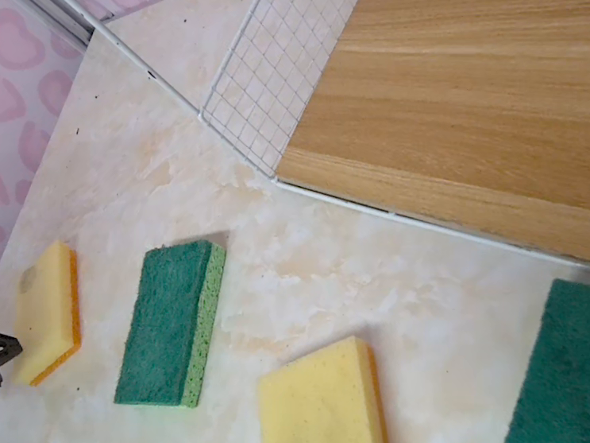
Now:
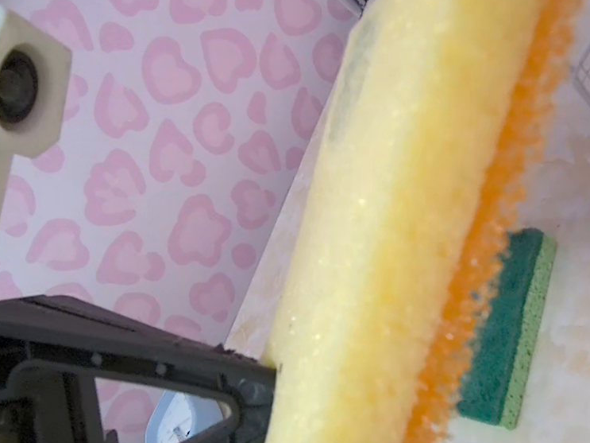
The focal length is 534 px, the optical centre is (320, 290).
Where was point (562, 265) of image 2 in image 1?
[229, 268]
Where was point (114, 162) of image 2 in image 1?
out of view
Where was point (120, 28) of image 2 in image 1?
out of view
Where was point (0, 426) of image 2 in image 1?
moved
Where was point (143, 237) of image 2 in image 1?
out of view
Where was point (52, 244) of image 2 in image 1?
out of view
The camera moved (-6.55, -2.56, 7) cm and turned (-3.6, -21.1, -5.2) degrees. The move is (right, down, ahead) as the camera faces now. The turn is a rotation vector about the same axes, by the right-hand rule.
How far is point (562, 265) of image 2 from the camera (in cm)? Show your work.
Same point in image 1: (229, 268)
Lens distortion: small
Corrected for the turn = (229, 268) rotated by (3.6, 21.1, 5.2) degrees = (432, 234)
Disparity in x = 432 − 562 = -130 px
Pixels from centre = 432 − 320 = 112 px
Depth = (focal length × move right − pixels from centre × move ahead) / disparity = (534 × (-6.55) − 112 × 7) / (-130) = (-3497.7 − 784) / (-130) = -4281.7 / (-130) = 32.9 cm
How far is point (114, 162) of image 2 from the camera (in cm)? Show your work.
Same point in image 1: out of view, so can't triangulate
Depth by eye ≈ 63.9 cm
